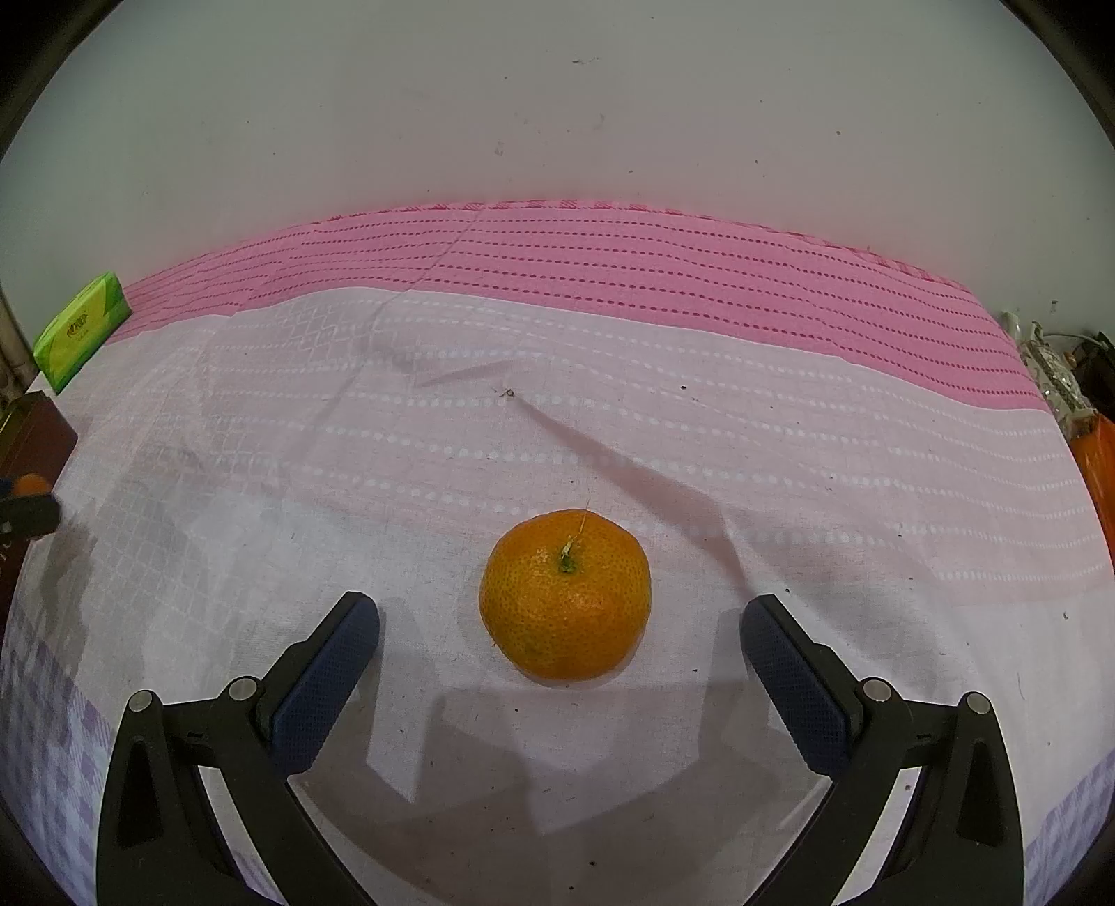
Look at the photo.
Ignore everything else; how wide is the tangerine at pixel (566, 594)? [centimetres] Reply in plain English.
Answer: The span of the tangerine at pixel (566, 594) from edge to edge is 4 centimetres.
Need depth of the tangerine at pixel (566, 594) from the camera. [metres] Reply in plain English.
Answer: The z-distance from the camera to the tangerine at pixel (566, 594) is 0.09 metres.
